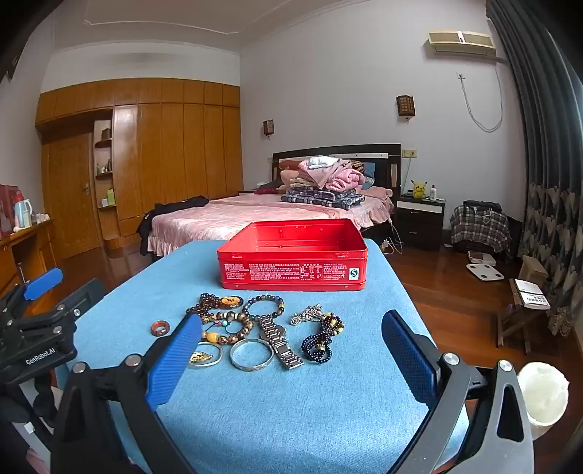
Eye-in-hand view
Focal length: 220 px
<question>Range to the metal watch at (x=279, y=338)? Tell me briefly.</question>
<answer>24.1 centimeters or so.</answer>
<question>Depth of the blue table at (x=292, y=401) from the viewer? Tell me briefly.</question>
<answer>Its depth is about 16.5 centimeters.</answer>
<question>Need depth of pixel (x=323, y=279) from the camera. Tell me briefly.</question>
<answer>34.5 centimeters from the camera.</answer>
<question>What's the z-distance of the nightstand at (x=418, y=214) from the camera? Tell me briefly.</question>
<answer>182.7 centimeters, roughly.</answer>
<question>Give me the direct distance from the nightstand at (x=418, y=214) to the metal watch at (x=279, y=338). Tell me briefly.</question>
<answer>Approximately 202.8 centimeters.</answer>
<question>Hey, which is nearer the camera, the wooden wardrobe at (x=164, y=153) or pixel (x=273, y=230)? Tell me briefly.</question>
<answer>Looks like pixel (x=273, y=230).</answer>
<question>Need depth of the gold pendant at (x=202, y=357) from the camera. Tell me briefly.</question>
<answer>It's about 21.6 centimeters away.</answer>
<question>Work out how far pixel (x=391, y=181) is from the camera's viewpoint. Tell me briefly.</question>
<answer>Roughly 222.8 centimeters from the viewpoint.</answer>
